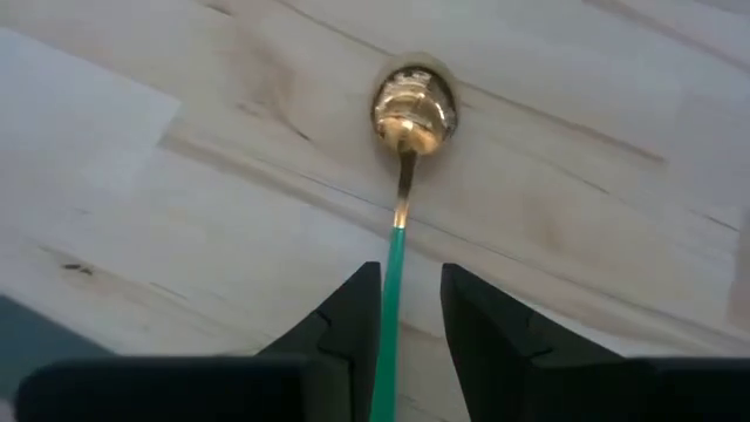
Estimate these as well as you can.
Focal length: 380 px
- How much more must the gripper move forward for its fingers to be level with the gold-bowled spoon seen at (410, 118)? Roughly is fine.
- about 5 cm
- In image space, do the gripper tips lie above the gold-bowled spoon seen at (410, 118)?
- no
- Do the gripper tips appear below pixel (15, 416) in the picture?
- no
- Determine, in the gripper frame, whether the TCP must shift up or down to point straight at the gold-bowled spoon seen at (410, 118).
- up
